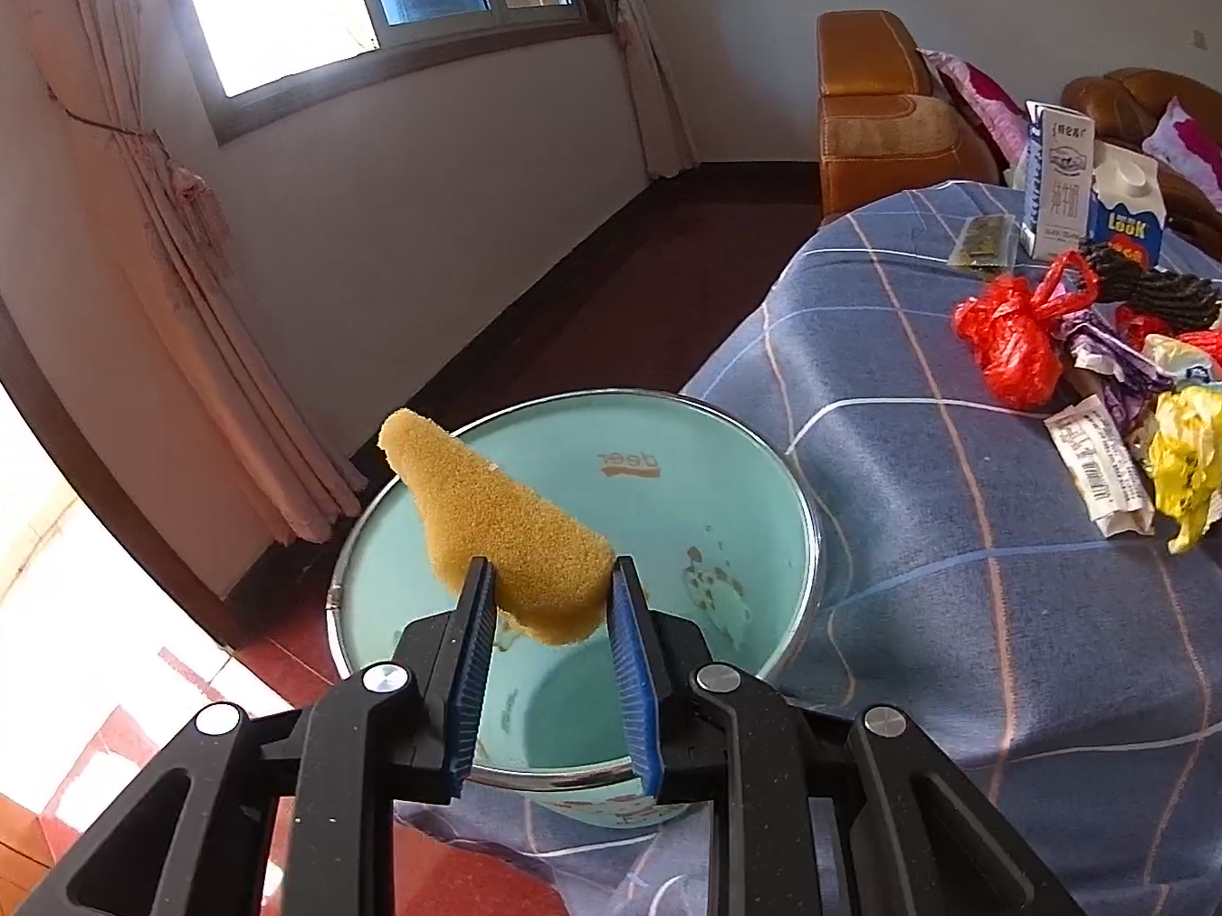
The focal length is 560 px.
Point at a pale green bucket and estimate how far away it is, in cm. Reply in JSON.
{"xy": [686, 492], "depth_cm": 32.3}
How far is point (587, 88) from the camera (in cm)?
183.7
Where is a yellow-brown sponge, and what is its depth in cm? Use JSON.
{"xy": [550, 562], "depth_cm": 12.4}
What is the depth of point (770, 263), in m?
1.73
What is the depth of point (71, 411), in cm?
65.9
